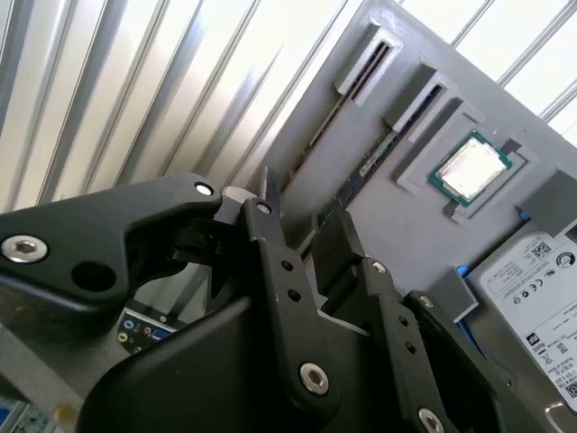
<question>Would the square chip make it through a 0.02 metres-wide passage?</question>
<answer>Nope</answer>
